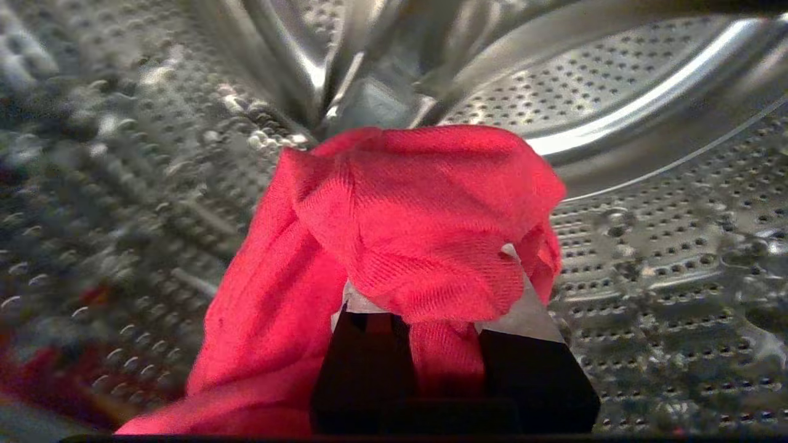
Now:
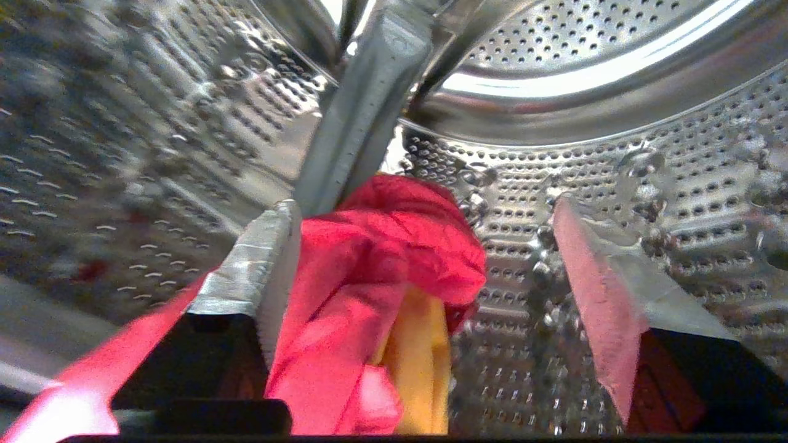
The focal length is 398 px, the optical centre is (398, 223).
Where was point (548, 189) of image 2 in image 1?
hidden
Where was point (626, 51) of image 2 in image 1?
[586, 118]
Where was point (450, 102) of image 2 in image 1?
hidden
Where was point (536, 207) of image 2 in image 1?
hidden
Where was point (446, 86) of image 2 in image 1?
hidden
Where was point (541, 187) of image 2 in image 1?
hidden
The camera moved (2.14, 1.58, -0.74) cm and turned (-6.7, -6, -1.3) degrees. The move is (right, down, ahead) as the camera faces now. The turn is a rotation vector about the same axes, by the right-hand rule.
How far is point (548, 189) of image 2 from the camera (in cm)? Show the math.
In image 1: hidden, so can't triangulate
Depth ≈ 41.1 cm
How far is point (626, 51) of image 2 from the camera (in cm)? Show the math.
In image 1: (586, 118)
Lens distortion: small
Without the rotation = (586, 118) rotated by (6.7, 6, 1.3) degrees = (652, 64)
Disparity in x = 652 − 626 = 26 px
Pixels from centre = 652 − 398 = 254 px
Depth = (focal length × move right − pixels from centre × move ahead) / disparity = (398 × 2.14 − 254 × (-0.74)) / 26 = (851.72 − (-187.96)) / 26 = 1039.68 / 26 = 40.0 cm
